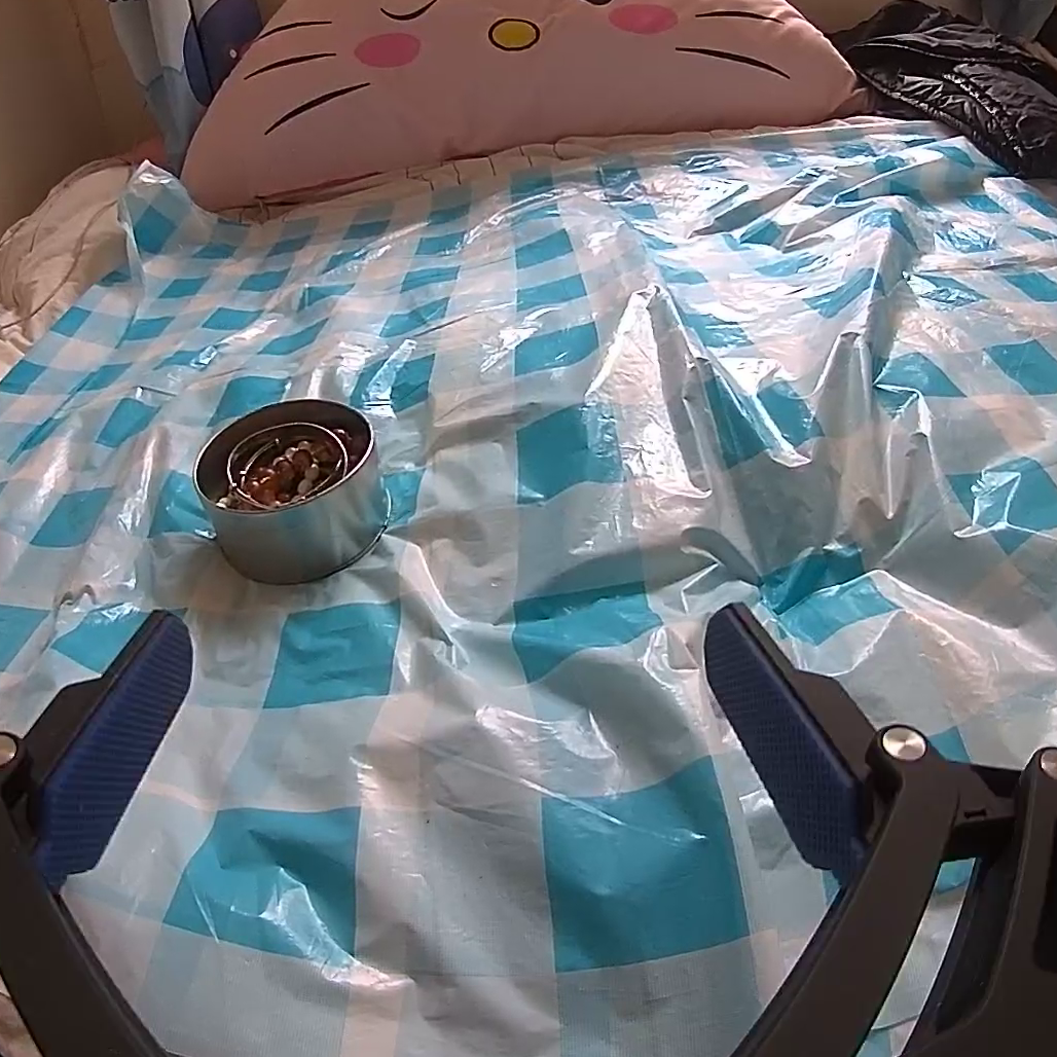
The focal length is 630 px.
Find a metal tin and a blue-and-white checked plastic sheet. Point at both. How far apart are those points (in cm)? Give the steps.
Metal tin: pixel (299, 542), depth ≈ 29.5 cm
Blue-and-white checked plastic sheet: pixel (447, 821), depth ≈ 16.7 cm
Difference across the image ≈ 9.7 cm
Depth difference = 29.5 − 16.7 = 12.8 cm
Distance = √(difference across the image² + depth difference²) = √(9.7² + 12.8²) = 16.1 cm
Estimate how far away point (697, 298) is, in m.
0.424
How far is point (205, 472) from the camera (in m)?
0.324
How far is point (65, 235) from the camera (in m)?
0.770
